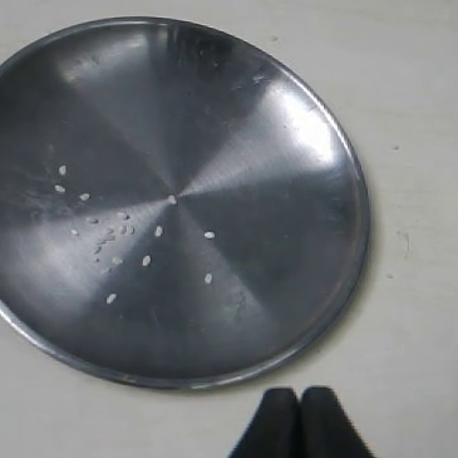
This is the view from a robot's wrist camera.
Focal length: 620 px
- What left-right shift would put the TCP in line with the steel plate at pixel column 158, row 198? Reply in plain English.
- That's 6.8 centimeters to the left.
- how far till the fingertips are even with the steel plate at pixel column 158, row 198
Reply in plain English.
- Still 19.9 centimeters.
